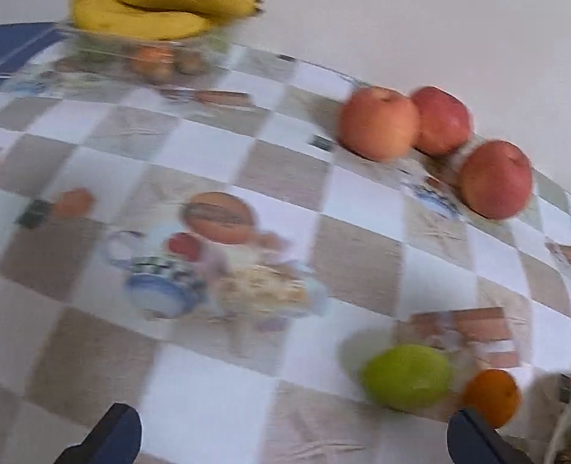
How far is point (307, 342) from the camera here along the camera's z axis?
20.9 centimetres

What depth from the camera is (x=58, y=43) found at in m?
0.372

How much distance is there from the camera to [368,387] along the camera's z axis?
0.184 metres

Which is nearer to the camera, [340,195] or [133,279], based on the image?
[133,279]

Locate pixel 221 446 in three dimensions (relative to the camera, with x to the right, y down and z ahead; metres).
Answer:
(-0.033, 0.107, 0.162)

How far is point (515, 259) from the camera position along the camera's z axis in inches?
11.77

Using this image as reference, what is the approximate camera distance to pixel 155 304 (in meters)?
0.202

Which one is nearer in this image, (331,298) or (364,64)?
(331,298)

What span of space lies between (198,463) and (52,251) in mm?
158

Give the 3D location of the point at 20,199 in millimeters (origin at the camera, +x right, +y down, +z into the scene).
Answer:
(-194, -33, 222)

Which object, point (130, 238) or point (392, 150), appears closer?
point (130, 238)

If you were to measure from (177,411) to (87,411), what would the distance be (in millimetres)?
49

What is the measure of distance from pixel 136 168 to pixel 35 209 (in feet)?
0.267

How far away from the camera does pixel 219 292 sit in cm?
21.6

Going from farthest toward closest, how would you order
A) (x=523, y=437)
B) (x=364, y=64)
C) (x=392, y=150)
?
(x=364, y=64), (x=392, y=150), (x=523, y=437)

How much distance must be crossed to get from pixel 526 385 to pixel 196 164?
0.305 m

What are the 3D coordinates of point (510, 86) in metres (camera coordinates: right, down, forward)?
(0.273, -0.194, 0.374)

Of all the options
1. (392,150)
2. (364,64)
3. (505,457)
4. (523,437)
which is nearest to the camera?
(505,457)

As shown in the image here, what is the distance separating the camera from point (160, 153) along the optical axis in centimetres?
27.2

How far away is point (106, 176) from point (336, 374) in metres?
0.210

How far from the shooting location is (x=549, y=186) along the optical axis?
40.6cm

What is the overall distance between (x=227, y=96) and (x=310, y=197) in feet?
0.494

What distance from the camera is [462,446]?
86 millimetres
